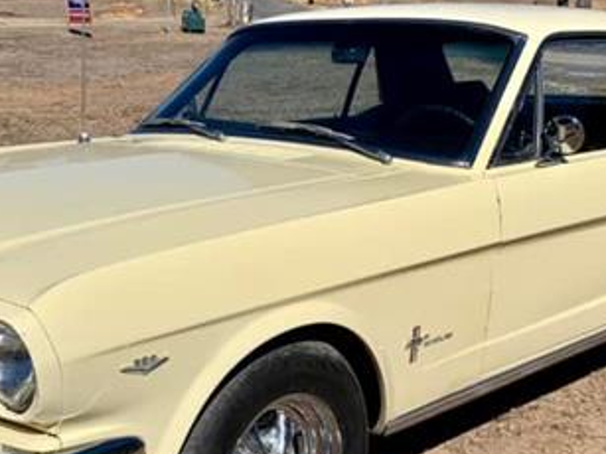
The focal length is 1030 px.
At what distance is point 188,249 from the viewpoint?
2.56 meters

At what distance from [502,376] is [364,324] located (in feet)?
2.77

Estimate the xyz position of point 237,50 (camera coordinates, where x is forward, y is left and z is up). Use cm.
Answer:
(440, 28, 76)

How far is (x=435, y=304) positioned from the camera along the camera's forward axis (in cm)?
324

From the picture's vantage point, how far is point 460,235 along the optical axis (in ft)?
10.7

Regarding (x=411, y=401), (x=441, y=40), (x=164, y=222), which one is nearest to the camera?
(x=164, y=222)

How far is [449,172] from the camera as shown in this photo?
3.45 m

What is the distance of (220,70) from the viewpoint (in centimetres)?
440

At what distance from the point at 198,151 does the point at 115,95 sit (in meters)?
12.5

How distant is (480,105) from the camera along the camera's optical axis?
3666 mm

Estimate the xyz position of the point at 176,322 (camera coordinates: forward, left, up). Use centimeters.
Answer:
(248, 31, -23)

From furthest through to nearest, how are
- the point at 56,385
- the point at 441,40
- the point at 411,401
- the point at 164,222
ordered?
the point at 441,40, the point at 411,401, the point at 164,222, the point at 56,385

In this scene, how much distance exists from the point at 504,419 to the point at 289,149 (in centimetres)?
150

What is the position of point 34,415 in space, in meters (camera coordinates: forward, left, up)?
(2.31, 0.61, -0.43)

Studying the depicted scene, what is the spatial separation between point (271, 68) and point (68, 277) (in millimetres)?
2173

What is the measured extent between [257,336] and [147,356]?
1.16 ft

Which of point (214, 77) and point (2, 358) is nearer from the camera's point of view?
point (2, 358)

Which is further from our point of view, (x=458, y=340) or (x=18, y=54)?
(x=18, y=54)

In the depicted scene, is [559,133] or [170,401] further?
[559,133]

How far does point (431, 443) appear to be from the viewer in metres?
4.09

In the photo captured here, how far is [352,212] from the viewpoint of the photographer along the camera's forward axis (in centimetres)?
297

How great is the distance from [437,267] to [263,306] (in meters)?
0.75

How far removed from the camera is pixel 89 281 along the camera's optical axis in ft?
7.68
